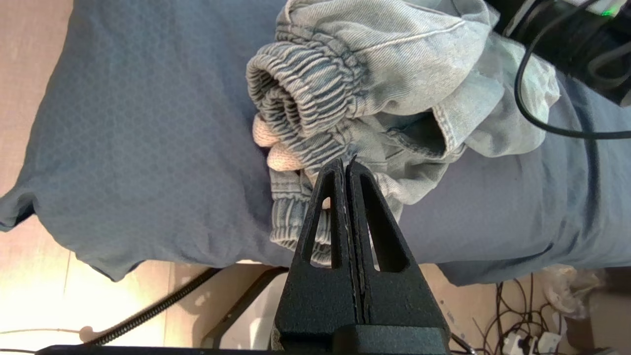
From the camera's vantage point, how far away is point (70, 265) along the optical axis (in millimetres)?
653

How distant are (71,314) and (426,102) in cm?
78.6

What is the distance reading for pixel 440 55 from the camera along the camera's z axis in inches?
8.41

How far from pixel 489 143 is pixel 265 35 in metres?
0.255

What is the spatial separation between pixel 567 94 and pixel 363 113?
1.501 ft

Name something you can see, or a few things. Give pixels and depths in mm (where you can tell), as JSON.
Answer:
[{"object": "white cord", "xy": [276, 148]}, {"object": "gathered waistband", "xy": [305, 98], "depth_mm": 191}]

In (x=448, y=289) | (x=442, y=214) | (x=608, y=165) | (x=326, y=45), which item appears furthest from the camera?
(x=448, y=289)

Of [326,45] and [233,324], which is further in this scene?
[233,324]

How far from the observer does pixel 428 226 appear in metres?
0.385

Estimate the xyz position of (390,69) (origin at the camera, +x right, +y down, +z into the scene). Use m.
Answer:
(0.047, -0.070, 0.202)

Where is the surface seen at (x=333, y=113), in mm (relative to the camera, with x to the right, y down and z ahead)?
(11, -43, 203)

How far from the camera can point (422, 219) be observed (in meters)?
0.378

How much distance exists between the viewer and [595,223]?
0.506 metres

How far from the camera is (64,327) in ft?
2.113

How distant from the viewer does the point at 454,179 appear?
385 millimetres

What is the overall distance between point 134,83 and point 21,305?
2.117 ft

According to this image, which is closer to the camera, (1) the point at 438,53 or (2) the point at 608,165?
(1) the point at 438,53

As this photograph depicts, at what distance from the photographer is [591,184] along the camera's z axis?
1.623 ft
